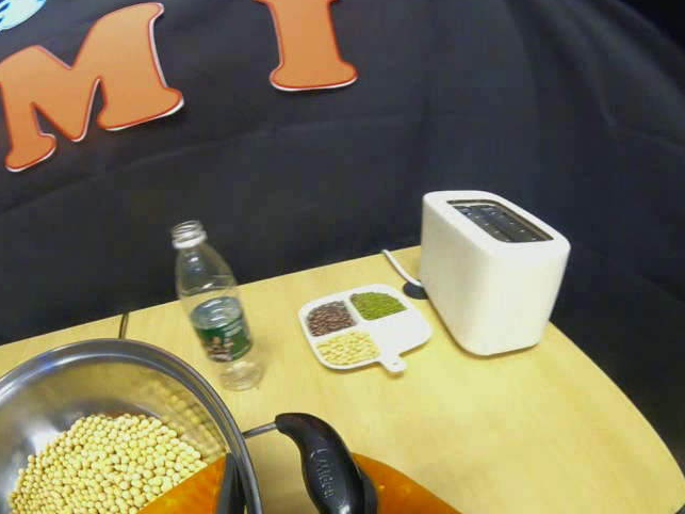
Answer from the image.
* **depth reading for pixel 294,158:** 610mm
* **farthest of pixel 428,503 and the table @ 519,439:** the table @ 519,439
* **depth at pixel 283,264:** 692mm
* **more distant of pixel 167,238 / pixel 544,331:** pixel 167,238
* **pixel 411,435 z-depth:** 283mm
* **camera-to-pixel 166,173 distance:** 527mm
